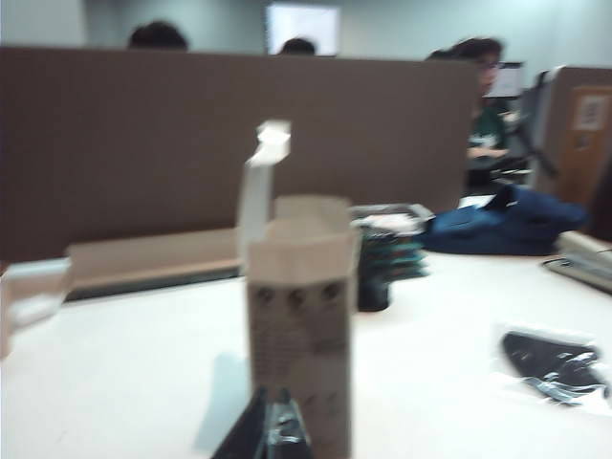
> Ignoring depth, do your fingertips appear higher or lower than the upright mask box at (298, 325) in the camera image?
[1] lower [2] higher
1
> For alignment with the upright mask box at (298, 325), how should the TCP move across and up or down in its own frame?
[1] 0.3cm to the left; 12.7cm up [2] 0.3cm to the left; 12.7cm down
2
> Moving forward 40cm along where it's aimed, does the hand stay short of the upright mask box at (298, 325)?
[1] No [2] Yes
1
